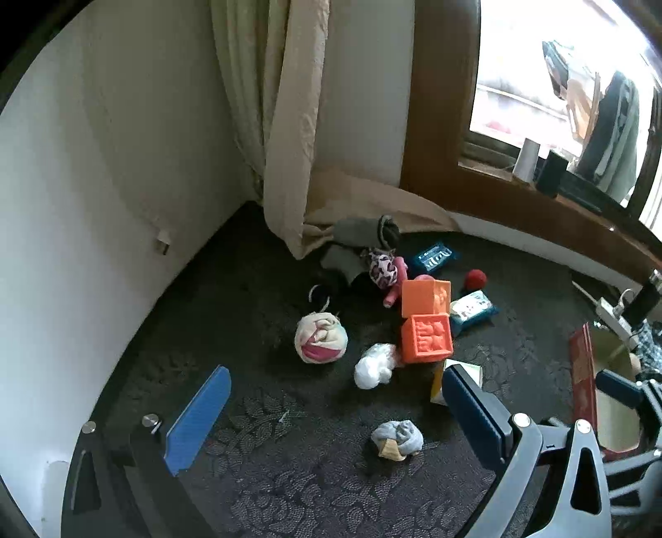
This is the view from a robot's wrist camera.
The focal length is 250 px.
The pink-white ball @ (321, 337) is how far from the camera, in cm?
31.3 centimetres
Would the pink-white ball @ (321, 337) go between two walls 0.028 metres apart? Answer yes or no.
no
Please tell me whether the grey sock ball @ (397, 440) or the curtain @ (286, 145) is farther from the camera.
the curtain
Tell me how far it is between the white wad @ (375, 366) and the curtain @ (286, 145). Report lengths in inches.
12.5 inches
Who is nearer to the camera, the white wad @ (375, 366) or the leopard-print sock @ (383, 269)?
the white wad
